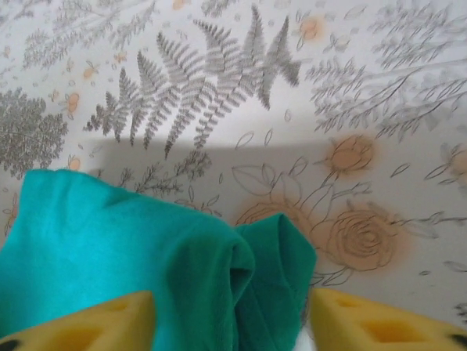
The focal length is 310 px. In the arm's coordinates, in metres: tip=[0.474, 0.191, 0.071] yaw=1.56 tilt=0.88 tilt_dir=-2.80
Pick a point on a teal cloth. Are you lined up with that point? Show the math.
Teal cloth: at (90, 242)
Spot straight below the gripper: (258, 304)
Offset right in the picture ≈ -0.057 m
Offset up in the picture ≈ 0.023 m
Picture right, in the arm's axes = (cos(yaw), sin(yaw)) = (cos(1.56), sin(1.56)) = (0.011, 1.000)
Picture up, in the arm's axes = (-sin(yaw), cos(yaw)) = (-1.000, 0.011)
Move = offset right × picture right + offset up × picture up = -0.057 × (0.011, 1.000) + 0.023 × (-1.000, 0.011) = (-0.024, -0.057) m
Goal = tip + move = (0.474, 0.191) + (-0.024, -0.057) = (0.450, 0.134) m
Distance to move = √((-0.024)² + (-0.057)²) = 0.062 m
Lined up (within 0.02 m)? 0.062 ≥ 0.02, so no
